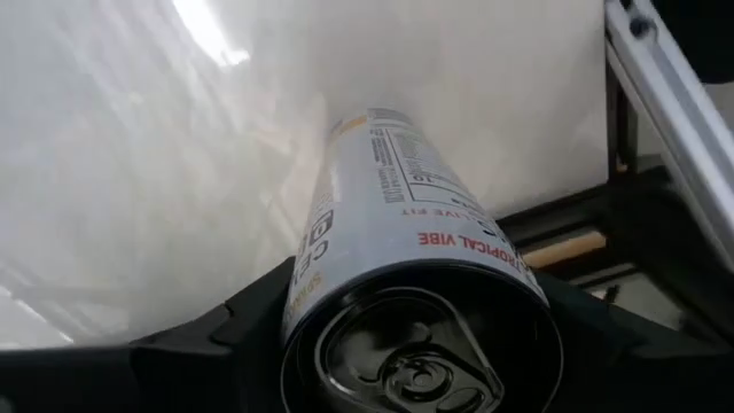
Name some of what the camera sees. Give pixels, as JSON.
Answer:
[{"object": "silver can", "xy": [401, 264]}]

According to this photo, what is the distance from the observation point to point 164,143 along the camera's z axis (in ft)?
0.654

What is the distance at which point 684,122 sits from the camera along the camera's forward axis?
0.176 m

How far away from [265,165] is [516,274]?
17.1cm

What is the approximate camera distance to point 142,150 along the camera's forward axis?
20.0 centimetres

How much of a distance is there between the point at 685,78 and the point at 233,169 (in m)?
0.237

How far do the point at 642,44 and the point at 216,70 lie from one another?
0.221m

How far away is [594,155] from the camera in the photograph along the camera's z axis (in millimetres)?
241

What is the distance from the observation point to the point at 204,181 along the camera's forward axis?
21.2cm

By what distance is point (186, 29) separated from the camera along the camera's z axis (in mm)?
178

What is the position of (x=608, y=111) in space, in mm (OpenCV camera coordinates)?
(147, -61, 228)

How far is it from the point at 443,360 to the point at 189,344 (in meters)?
0.049

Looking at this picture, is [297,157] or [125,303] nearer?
[297,157]

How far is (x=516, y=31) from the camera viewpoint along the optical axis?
201 mm

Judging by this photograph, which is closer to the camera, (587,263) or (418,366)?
(418,366)

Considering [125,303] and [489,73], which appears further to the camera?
[125,303]

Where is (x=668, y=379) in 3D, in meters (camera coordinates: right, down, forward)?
(0.042, 0.024, 0.052)

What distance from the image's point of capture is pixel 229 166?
0.690ft
